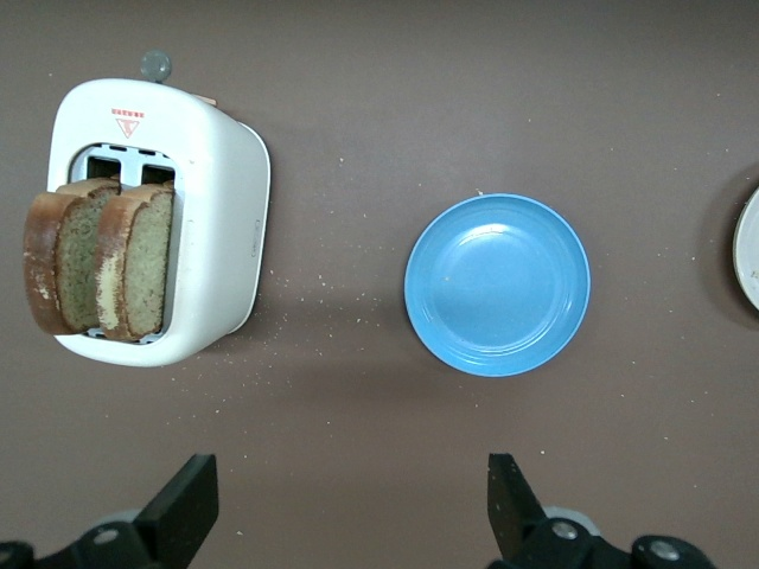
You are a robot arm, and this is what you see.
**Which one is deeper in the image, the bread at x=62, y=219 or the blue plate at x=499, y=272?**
the blue plate

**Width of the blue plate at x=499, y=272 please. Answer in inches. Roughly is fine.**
about 8 inches

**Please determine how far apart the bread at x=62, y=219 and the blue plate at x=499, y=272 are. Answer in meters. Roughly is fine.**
about 0.40 meters

